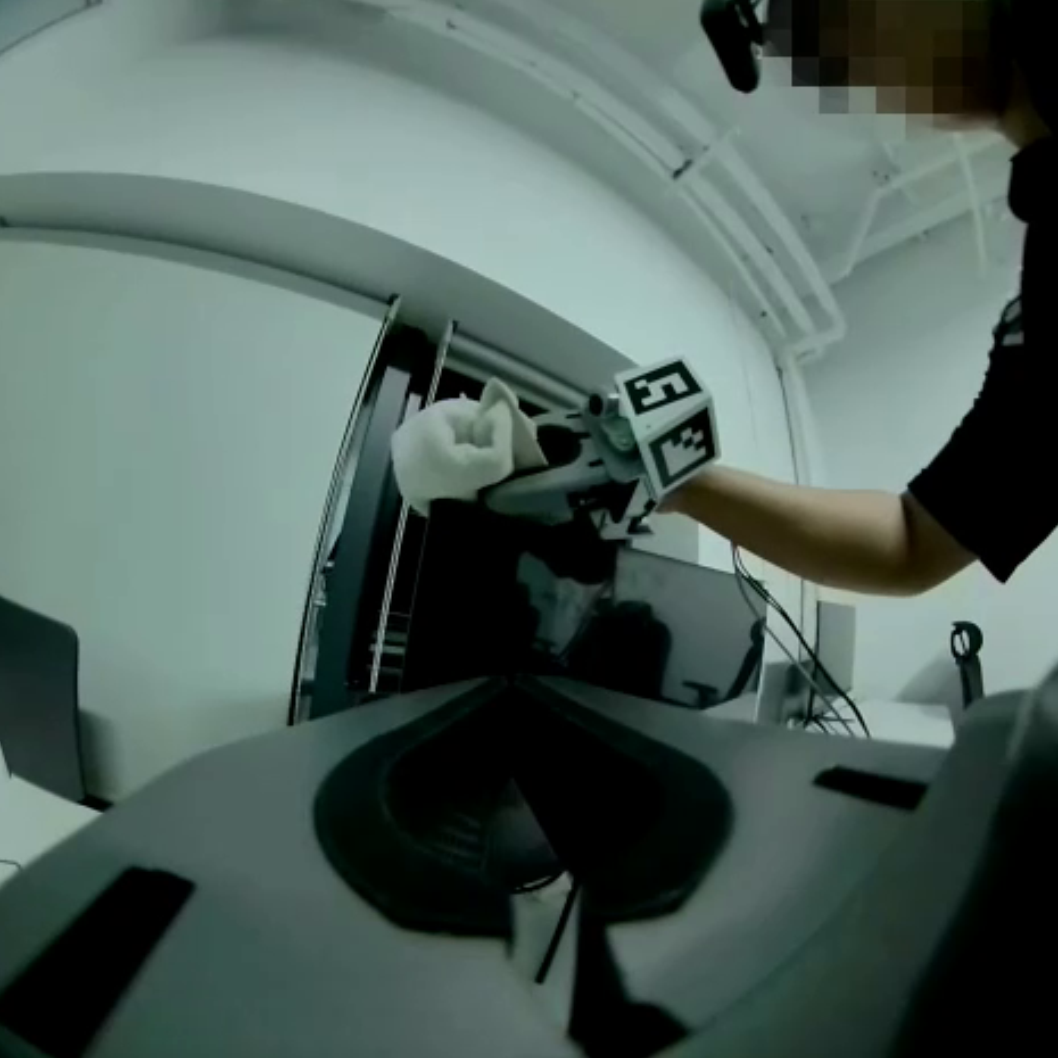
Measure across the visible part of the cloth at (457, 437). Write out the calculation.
Actual size: about 6.9 cm
Edges: (439, 402), (482, 487)
Size in the image = sqrt((482 - 439)^2 + (487 - 402)^2) = 95 px
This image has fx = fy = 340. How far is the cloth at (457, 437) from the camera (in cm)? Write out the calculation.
Depth = focal length * actual size / size in the image = 340 * 6.9 / 95 = 24.7 cm
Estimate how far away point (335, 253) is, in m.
0.556
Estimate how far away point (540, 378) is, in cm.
86.7
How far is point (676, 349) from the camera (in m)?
0.962
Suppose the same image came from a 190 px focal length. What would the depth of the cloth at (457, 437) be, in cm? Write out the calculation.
Depth = focal length * actual size / size in the image = 190 * 6.9 / 95 = 13.8 cm
